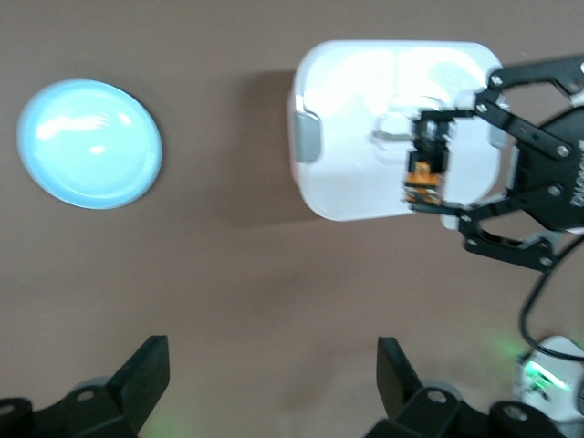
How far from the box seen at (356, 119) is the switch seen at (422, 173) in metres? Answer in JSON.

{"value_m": 0.211}

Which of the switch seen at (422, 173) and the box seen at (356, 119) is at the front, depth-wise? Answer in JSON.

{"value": "switch"}

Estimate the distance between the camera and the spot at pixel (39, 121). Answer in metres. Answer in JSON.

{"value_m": 0.502}

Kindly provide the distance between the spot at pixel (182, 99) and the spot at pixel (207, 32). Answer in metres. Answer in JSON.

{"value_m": 0.111}

